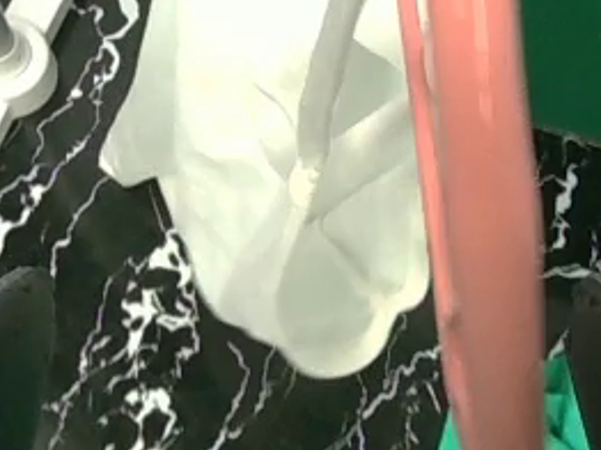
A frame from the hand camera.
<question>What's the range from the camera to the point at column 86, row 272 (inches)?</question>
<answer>20.9 inches</answer>
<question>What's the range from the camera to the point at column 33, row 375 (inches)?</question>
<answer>5.6 inches</answer>
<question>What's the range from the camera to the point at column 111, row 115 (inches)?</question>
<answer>22.2 inches</answer>
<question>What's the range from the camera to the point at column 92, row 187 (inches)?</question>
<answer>21.5 inches</answer>
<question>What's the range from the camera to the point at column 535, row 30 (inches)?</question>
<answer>18.8 inches</answer>
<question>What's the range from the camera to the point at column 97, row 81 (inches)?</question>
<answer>22.4 inches</answer>
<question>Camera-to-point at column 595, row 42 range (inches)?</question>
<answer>18.5 inches</answer>
